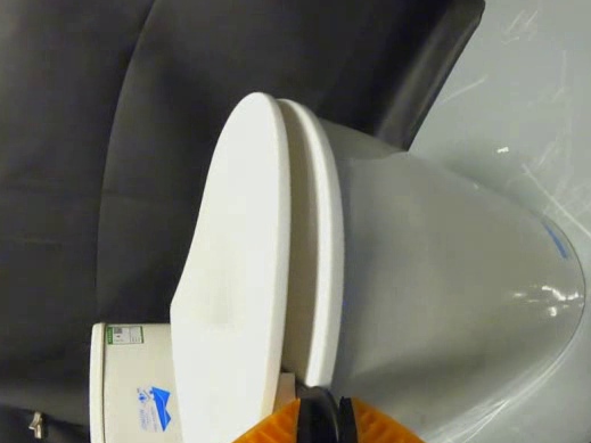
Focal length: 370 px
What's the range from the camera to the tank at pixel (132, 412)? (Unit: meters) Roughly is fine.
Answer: The camera is 0.43 m from the tank at pixel (132, 412).
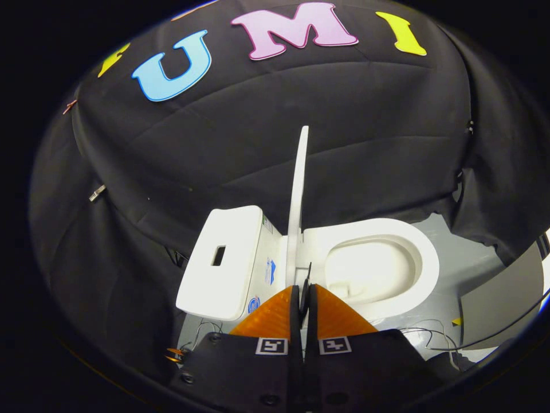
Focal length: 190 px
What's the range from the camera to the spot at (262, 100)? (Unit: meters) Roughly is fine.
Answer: The camera is 0.51 m from the spot at (262, 100).
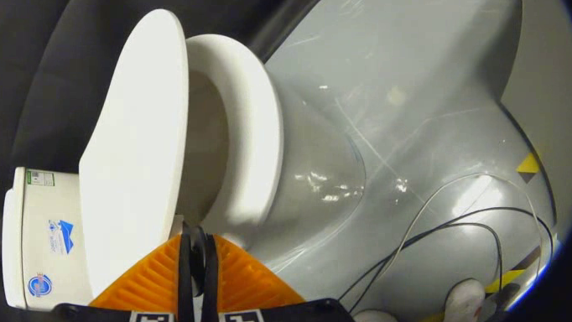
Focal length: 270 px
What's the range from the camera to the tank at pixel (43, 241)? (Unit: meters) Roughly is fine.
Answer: The camera is 0.33 m from the tank at pixel (43, 241).
